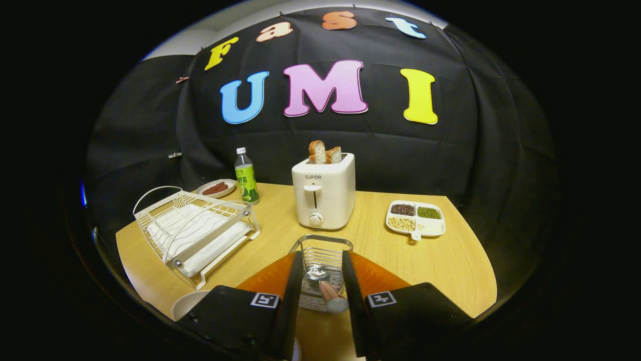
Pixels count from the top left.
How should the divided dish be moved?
Keep it level so nothing spills
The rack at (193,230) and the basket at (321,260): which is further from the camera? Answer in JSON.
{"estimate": "rack"}
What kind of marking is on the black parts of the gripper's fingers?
Black-and-white square markers
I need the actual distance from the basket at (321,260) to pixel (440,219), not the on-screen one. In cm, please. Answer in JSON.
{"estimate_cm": 30.2}
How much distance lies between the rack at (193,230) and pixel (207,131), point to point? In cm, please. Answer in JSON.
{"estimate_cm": 73.6}
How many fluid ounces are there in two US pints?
Two US pints equal 32 US fluid ounces.
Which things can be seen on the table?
There is a toaster with bread in it, a bottle, a white wire rack, a small wire basket, a plate of reddish-brown food and a divided dish of small foods.
